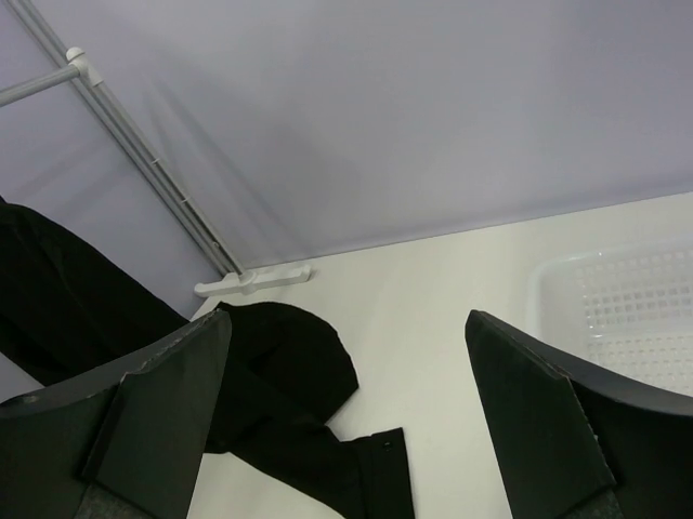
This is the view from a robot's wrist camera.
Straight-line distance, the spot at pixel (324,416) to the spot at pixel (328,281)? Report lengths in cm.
34.0 cm
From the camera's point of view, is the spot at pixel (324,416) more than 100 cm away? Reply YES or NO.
NO
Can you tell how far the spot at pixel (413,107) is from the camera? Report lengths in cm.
70.0 cm
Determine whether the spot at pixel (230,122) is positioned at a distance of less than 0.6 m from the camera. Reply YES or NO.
NO
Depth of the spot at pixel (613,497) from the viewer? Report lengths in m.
0.069 m
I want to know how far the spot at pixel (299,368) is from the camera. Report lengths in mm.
686 mm
